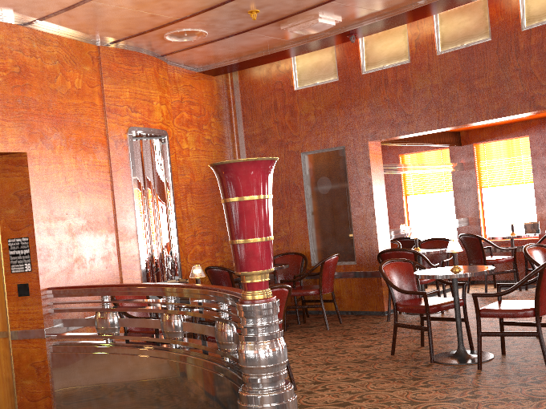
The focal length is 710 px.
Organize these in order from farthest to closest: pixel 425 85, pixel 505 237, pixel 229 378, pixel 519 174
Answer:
pixel 519 174 > pixel 505 237 > pixel 425 85 > pixel 229 378

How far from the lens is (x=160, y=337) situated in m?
5.46

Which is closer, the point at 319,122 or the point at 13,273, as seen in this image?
the point at 13,273

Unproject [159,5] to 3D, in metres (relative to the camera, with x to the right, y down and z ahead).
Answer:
(-0.98, -1.72, 6.14)

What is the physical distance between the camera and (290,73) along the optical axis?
9.03 metres

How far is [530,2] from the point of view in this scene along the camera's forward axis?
22.7 feet

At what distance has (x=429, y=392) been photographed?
4861 millimetres

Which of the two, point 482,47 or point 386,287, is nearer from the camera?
point 482,47

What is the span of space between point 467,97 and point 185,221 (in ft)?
11.1

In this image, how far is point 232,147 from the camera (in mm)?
9447

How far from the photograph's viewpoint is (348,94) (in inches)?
336

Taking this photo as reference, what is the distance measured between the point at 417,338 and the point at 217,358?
2716 millimetres

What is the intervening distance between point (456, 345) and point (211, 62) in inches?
173

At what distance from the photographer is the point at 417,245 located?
27.6 ft

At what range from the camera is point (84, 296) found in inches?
234

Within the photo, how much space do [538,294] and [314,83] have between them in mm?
4500

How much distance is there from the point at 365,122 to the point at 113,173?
305 centimetres

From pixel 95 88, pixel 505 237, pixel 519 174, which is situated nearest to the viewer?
pixel 95 88

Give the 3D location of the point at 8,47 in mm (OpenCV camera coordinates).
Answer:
(-2243, -1330, 6014)

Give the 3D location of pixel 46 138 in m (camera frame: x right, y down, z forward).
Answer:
(-2.01, -0.59, 6.29)

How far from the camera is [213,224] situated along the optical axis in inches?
348

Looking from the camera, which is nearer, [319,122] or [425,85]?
[425,85]

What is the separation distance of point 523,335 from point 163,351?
8.72ft
